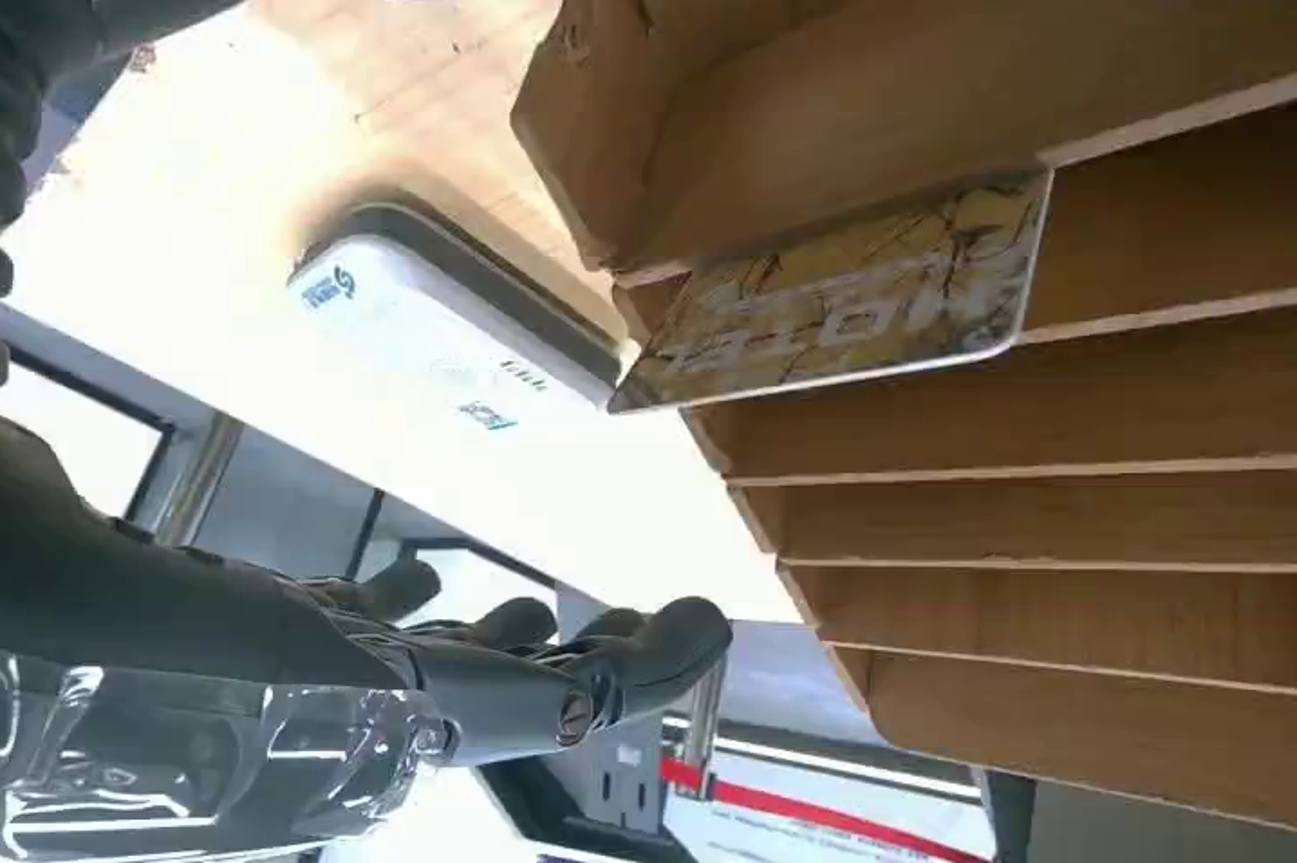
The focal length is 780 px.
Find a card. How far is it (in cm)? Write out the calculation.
Position in the image: (840, 304)
Opposite edges: (642, 353), (1038, 254)
Apparent size = sqrt((1038 - 642)^2 + (353 - 254)^2) = 408 px
Physical size ≈ 5.3 cm
Distance = focal length * physical size / apparent size = 780 * 5.3 / 408 = 10.1 cm
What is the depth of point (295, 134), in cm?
25.6
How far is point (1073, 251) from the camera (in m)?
0.11
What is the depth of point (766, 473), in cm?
15.9
